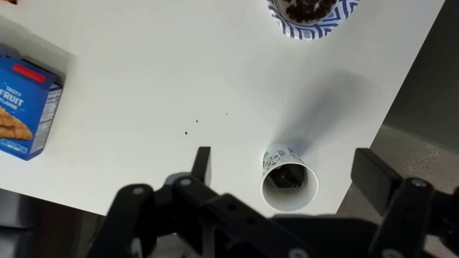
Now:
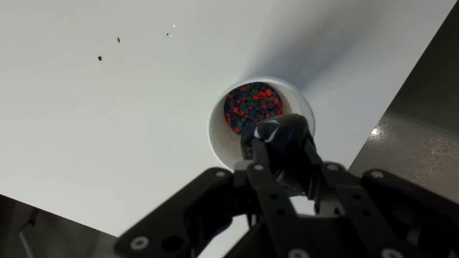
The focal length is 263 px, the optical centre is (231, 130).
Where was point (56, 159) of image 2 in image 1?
hidden
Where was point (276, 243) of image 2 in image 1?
on the gripper
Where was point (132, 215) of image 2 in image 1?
hidden
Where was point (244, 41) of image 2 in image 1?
[270, 121]
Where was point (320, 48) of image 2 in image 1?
[319, 120]
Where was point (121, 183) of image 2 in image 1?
hidden
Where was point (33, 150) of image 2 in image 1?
hidden
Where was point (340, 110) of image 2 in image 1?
[337, 155]
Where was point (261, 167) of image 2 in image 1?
on the gripper
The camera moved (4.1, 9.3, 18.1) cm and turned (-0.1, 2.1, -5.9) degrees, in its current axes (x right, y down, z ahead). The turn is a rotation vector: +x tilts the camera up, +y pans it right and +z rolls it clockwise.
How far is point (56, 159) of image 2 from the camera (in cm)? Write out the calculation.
In image 1: hidden, so can't triangulate
Estimated depth: about 34.9 cm
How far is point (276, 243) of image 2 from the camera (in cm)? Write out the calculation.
In image 1: it moves with the camera, so can't triangulate
Estimated depth: about 7.3 cm
